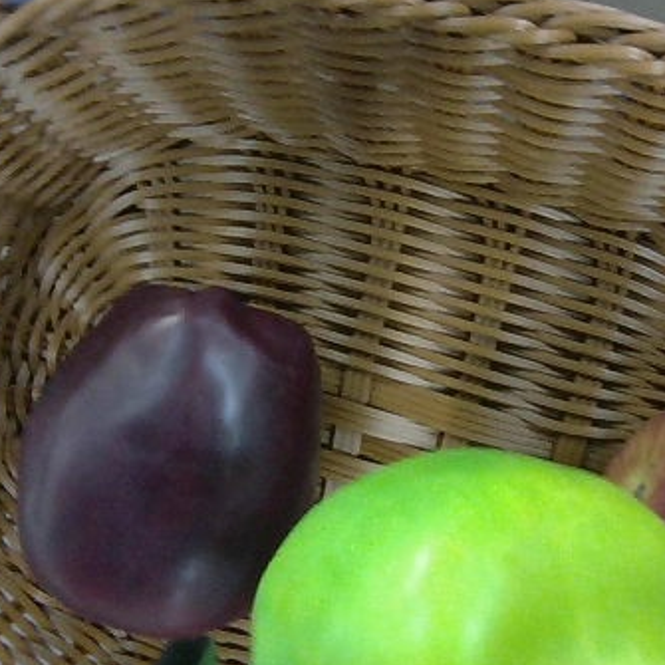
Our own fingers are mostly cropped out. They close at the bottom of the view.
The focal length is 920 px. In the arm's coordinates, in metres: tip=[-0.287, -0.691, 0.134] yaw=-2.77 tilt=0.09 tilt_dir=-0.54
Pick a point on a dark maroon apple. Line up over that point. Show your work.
Dark maroon apple: pixel (169, 437)
Where the gripper would land: (481, 497)
Offset right in the picture ~ -0.074 m
Offset up in the picture ~ 0.030 m
Picture right, in the arm's axes = (cos(yaw), sin(yaw)) = (cos(-2.77), sin(-2.77)) = (-0.932, -0.363)
Picture up, in the arm's axes = (-sin(yaw), cos(yaw)) = (0.363, -0.932)
Move = offset right * picture right + offset up * picture up = -0.074 * (-0.932, -0.363) + 0.030 * (0.363, -0.932) = (0.080, -0.001) m
New position = tip + move = (-0.287, -0.691) + (0.080, -0.001) = (-0.207, -0.692) m
Distance to move = sqrt(0.080**2 + (-0.001)**2) = 0.080 m
Lined up before moving (within 0.02 m)? 0.080 >= 0.02, so no
